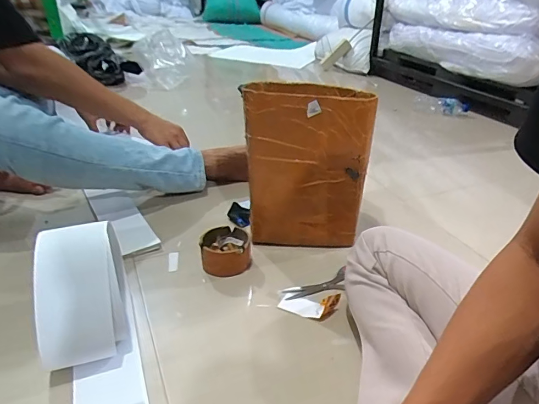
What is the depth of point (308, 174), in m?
0.683
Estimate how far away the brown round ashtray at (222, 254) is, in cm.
68.8
